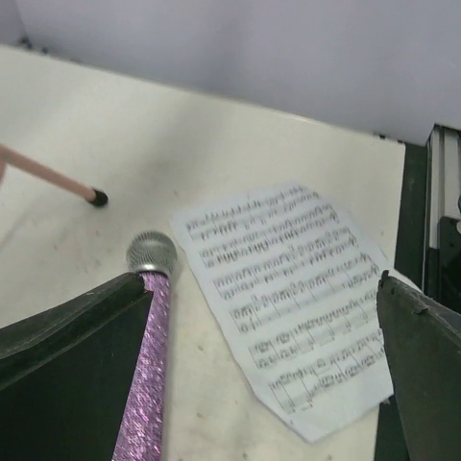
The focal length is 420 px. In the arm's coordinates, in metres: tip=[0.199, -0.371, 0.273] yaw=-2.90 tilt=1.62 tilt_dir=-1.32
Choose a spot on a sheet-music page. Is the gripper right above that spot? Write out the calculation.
Sheet-music page: pixel (286, 263)
Where the gripper would land: below the image
Offset right in the image ≈ 0.043 m
Offset up in the image ≈ 0.208 m
Image right, in the arm's axes = (cos(yaw), sin(yaw)) = (cos(-2.90), sin(-2.90)) = (-0.971, -0.239)
Image up, in the arm's axes = (-sin(yaw), cos(yaw)) = (0.239, -0.971)
Move = offset right · image right + offset up · image up = 0.043 · (-0.971, -0.239) + 0.208 · (0.239, -0.971) = (0.008, -0.212) m
New position = tip + move = (0.199, -0.371) + (0.008, -0.212) = (0.207, -0.583) m
Length of the move = √(0.008² + (-0.212)²) = 0.212 m
Lined up (within 0.02 m)? 0.212 ≥ 0.02, so no
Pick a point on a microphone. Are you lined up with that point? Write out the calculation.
Microphone: pixel (150, 252)
Where the gripper would land: below the image
Offset right in the image ≈ -0.098 m
Offset up in the image ≈ 0.172 m
Image right, in the arm's axes = (cos(yaw), sin(yaw)) = (cos(-2.90), sin(-2.90)) = (-0.971, -0.239)
Image up, in the arm's axes = (-sin(yaw), cos(yaw)) = (0.239, -0.971)
Move = offset right · image right + offset up · image up = -0.098 · (-0.971, -0.239) + 0.172 · (0.239, -0.971) = (0.136, -0.144) m
New position = tip + move = (0.199, -0.371) + (0.136, -0.144) = (0.335, -0.515) m
Length of the move = √(0.136² + (-0.144)²) = 0.198 m
Lined up (within 0.02 m)? 0.198 ≥ 0.02, so no
